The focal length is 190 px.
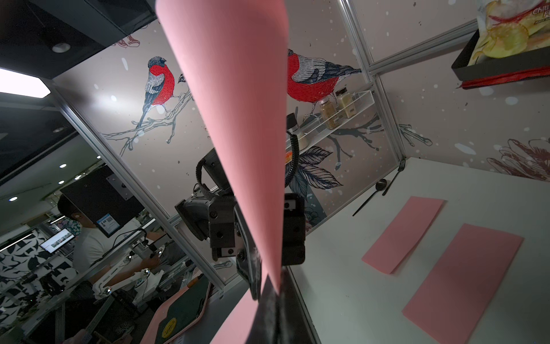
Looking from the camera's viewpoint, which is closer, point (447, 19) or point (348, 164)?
point (447, 19)

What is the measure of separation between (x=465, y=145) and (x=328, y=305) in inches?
27.15

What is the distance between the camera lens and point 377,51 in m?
0.77

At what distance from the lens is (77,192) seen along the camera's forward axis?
28.23 inches

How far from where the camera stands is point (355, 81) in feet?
2.79

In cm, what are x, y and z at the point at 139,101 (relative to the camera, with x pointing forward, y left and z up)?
(68.9, 48.9, 22.7)

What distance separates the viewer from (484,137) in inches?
24.22

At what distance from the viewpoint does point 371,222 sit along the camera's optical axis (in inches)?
28.01

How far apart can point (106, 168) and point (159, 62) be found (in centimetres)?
46.6

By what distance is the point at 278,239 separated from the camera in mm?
80

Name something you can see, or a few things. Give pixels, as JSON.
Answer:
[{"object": "paper", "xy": [238, 89]}]

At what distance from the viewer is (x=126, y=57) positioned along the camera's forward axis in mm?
654

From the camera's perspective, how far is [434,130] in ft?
2.46

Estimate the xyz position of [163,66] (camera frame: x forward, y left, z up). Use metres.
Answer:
(0.686, 0.403, 0.344)

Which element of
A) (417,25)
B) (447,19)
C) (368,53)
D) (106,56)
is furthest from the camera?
(368,53)

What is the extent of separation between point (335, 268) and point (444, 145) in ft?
1.99

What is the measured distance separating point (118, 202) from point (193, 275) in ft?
1.76

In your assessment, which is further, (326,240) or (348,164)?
(348,164)
